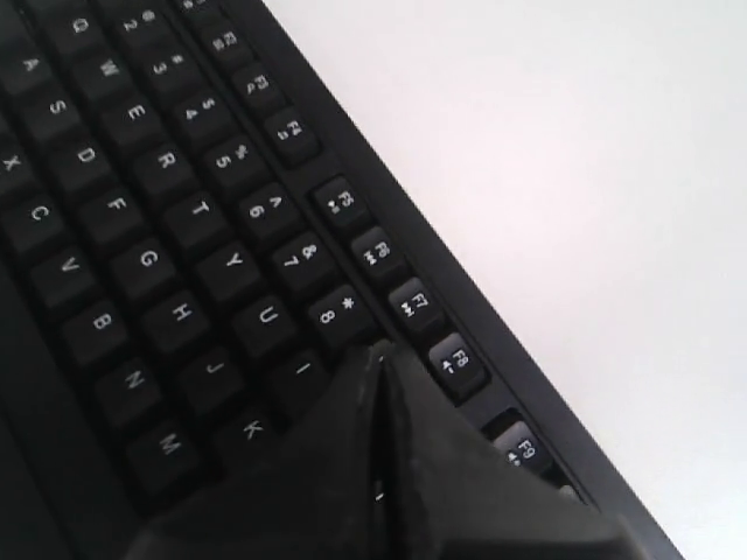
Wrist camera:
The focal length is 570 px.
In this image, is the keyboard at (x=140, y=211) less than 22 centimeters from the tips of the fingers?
yes

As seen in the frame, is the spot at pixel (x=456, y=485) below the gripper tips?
yes

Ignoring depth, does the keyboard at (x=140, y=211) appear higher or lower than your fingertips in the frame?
higher

